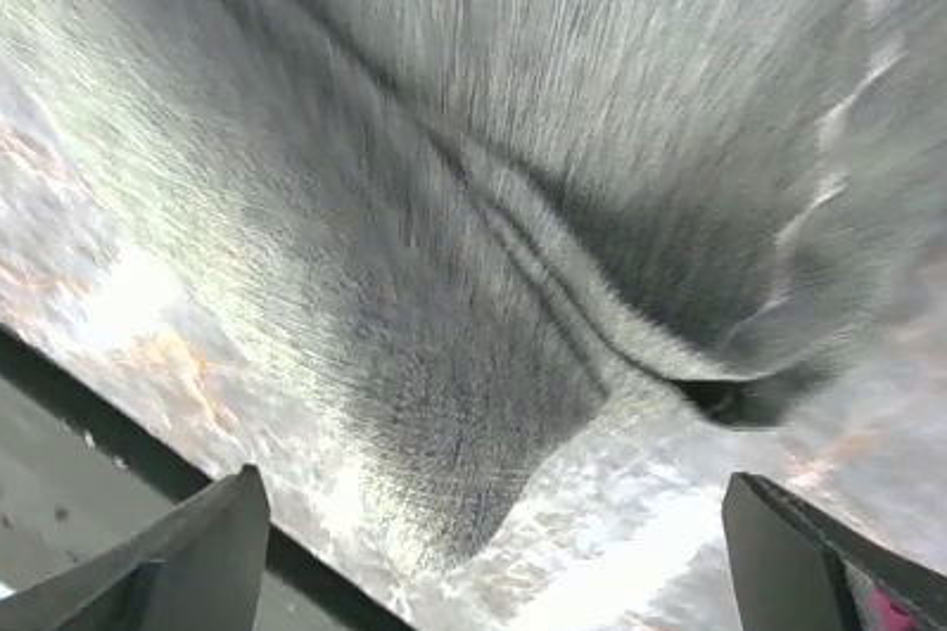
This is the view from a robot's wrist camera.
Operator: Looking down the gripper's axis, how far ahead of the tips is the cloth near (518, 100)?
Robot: 6.8 cm in the pointing direction.
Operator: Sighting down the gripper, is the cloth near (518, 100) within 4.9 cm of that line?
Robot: yep
